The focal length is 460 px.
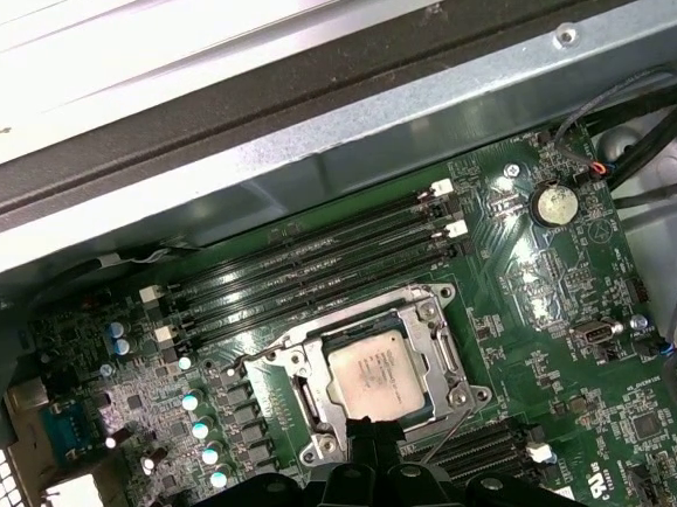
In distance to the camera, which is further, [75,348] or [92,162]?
[75,348]

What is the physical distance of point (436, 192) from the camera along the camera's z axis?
0.218 meters

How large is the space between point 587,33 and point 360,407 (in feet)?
0.614

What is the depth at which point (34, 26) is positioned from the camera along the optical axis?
26.2 cm

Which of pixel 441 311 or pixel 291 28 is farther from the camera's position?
pixel 291 28

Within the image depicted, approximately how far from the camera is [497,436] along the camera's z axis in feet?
0.748

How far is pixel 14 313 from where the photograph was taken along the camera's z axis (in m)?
0.192

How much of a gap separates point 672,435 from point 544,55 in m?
0.237

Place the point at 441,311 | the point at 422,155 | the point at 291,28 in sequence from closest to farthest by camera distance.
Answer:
the point at 422,155 < the point at 441,311 < the point at 291,28

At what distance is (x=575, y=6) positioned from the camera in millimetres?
85

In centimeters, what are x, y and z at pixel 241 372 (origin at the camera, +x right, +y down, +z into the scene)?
(-4.9, 6.0, 23.4)

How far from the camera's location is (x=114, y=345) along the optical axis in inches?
9.33

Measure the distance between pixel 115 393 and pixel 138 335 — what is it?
0.106 feet

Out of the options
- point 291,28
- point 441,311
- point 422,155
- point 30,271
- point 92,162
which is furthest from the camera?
point 291,28

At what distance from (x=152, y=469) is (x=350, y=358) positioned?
112 mm

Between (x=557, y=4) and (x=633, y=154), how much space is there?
0.634 feet

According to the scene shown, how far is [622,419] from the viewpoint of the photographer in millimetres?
232

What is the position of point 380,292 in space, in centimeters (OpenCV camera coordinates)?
(2.1, 2.0, 23.3)

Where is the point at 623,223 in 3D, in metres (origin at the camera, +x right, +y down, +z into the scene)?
(0.155, -0.016, 0.247)

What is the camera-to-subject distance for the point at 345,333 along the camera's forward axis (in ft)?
0.759

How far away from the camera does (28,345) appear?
19.9 centimetres

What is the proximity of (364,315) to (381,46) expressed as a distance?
0.536 feet

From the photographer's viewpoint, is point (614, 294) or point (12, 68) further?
point (12, 68)
